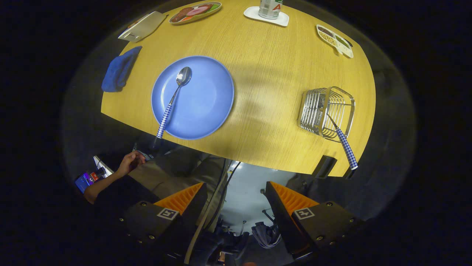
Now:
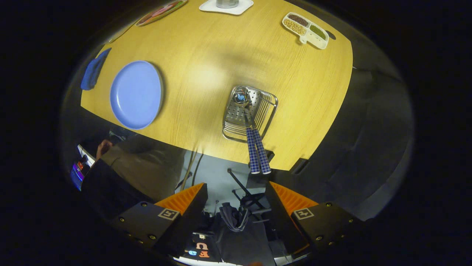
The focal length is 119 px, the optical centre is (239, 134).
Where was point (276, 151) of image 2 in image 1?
[336, 156]
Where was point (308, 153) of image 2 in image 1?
[358, 156]
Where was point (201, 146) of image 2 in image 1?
[272, 159]
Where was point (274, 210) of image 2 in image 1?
on the gripper
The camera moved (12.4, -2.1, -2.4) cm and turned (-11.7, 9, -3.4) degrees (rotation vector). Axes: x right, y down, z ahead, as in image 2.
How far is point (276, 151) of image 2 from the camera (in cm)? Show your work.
Match in image 1: (336, 156)
Lens distortion: too large to triangulate
Depth by eye ≈ 32.0 cm
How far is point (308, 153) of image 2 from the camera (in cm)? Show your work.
Match in image 1: (358, 156)
Lens distortion: too large to triangulate
Depth by eye ≈ 34.4 cm
